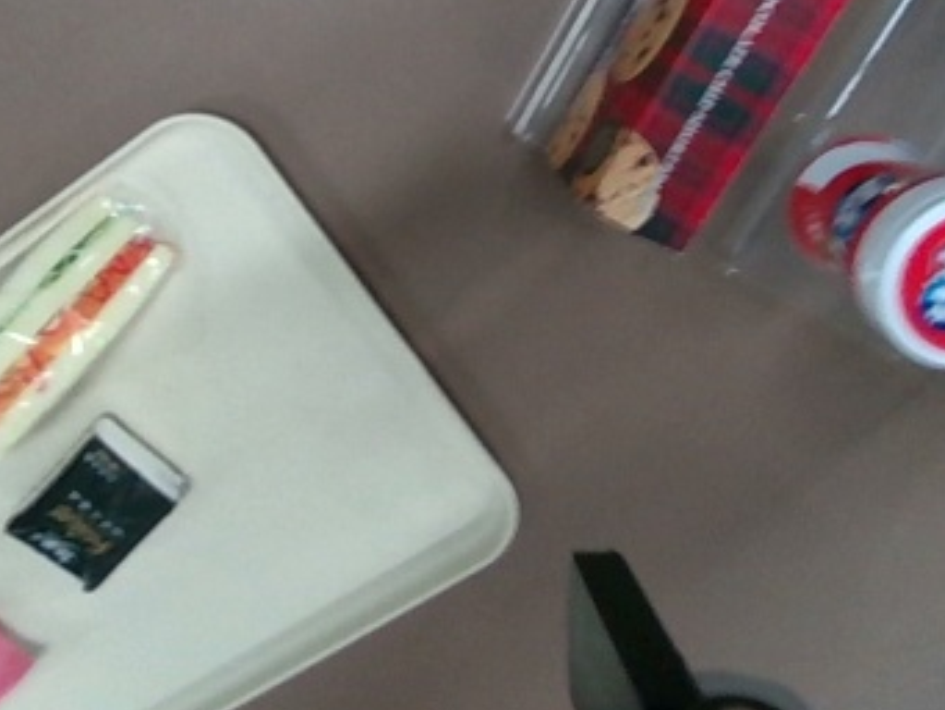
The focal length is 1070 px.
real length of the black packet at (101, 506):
7.2 cm
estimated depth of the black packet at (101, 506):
50.2 cm
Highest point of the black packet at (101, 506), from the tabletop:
3.1 cm
